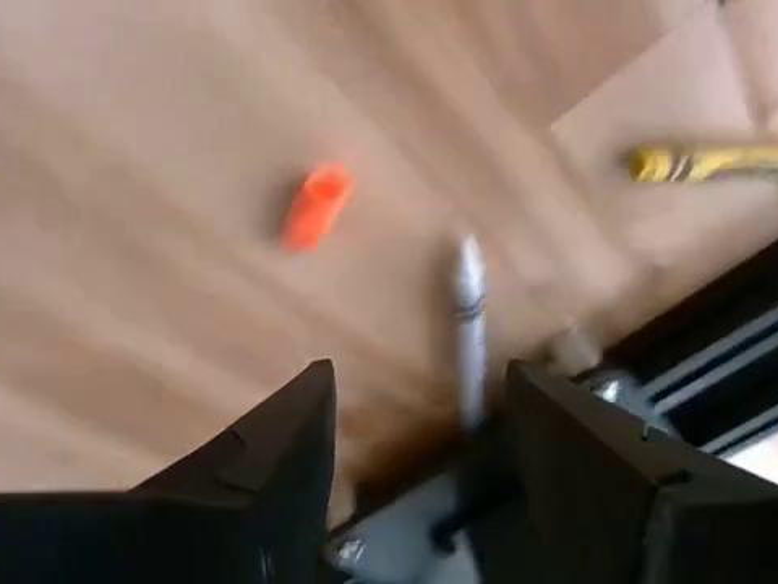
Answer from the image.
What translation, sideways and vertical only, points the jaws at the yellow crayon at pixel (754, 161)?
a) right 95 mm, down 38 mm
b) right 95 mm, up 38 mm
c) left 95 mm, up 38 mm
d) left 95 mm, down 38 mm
b

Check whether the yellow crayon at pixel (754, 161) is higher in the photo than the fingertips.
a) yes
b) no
a

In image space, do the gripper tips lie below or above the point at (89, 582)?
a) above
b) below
a

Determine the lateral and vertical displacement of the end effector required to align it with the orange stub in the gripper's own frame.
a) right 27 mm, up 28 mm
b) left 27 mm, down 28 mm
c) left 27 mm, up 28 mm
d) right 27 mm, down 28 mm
c

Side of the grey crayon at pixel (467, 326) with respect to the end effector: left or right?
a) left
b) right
b

